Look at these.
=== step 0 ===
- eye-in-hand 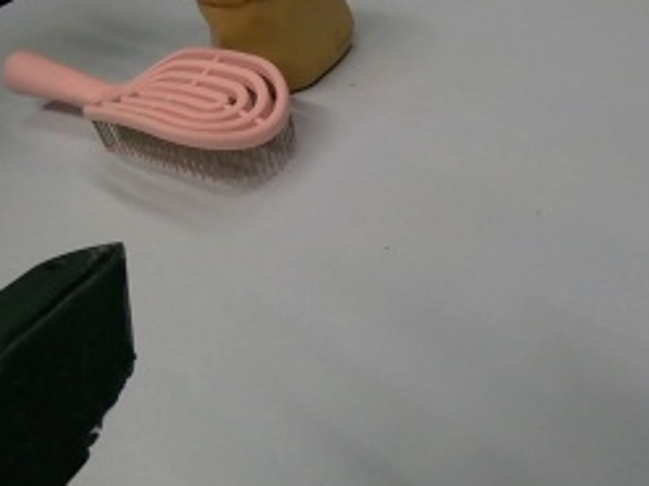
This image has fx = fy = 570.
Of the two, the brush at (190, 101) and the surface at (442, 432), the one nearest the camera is the surface at (442, 432).
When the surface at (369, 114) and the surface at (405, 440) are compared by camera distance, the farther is the surface at (369, 114).
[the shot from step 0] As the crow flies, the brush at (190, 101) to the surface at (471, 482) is 21.2 cm.
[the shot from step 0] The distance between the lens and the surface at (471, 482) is 16.0 cm.
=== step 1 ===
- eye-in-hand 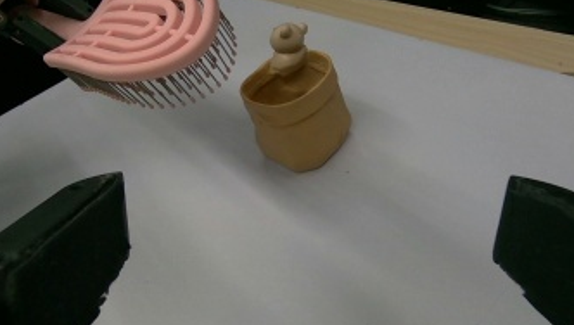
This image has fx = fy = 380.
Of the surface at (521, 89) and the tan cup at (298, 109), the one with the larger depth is the surface at (521, 89).
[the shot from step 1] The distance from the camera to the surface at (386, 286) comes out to 24.5 cm.
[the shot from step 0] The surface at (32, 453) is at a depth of 6.6 cm.
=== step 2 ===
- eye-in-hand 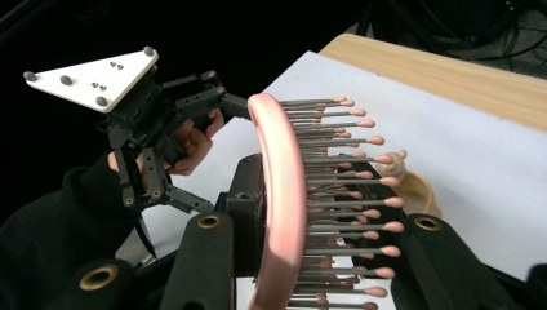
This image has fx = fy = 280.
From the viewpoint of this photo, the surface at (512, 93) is 39.1 cm away.
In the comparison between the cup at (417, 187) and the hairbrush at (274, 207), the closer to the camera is the hairbrush.
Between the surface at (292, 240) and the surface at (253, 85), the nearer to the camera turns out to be the surface at (292, 240).
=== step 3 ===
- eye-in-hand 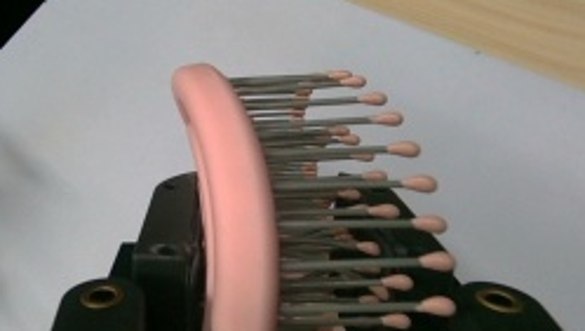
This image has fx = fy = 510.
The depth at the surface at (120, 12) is 46.4 cm.
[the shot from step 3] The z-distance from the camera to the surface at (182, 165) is 37.2 cm.
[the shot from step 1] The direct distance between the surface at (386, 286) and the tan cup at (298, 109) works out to 13.4 cm.
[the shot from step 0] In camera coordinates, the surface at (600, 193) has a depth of 21.9 cm.
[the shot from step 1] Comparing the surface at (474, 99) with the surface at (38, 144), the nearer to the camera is the surface at (474, 99).
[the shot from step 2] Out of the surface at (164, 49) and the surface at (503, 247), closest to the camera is the surface at (503, 247).
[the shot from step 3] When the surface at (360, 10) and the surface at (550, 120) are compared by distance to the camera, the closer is the surface at (550, 120).
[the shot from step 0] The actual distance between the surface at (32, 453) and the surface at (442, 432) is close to 13.0 cm.
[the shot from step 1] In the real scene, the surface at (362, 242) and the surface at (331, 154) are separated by 8.5 cm, point to point.
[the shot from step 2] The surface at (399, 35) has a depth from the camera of 149.7 cm.
